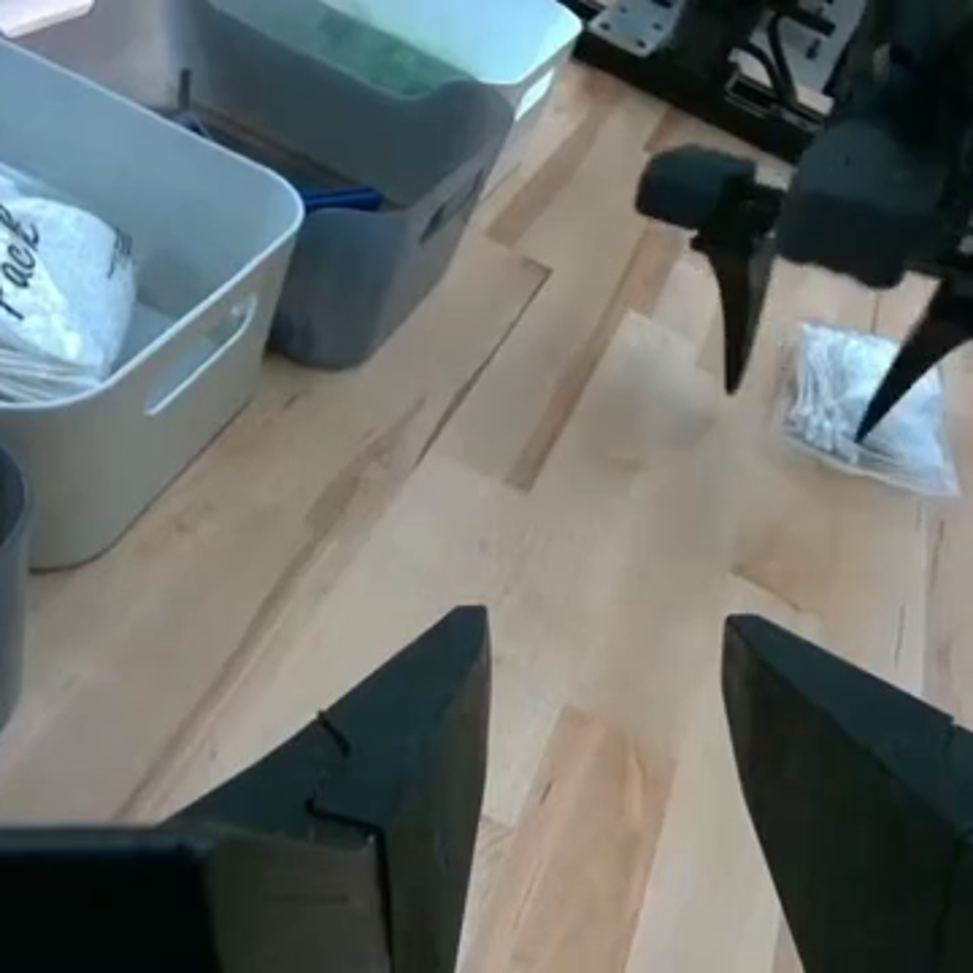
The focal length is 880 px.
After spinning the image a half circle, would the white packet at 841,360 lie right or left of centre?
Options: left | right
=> left
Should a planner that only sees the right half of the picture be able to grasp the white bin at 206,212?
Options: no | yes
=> no
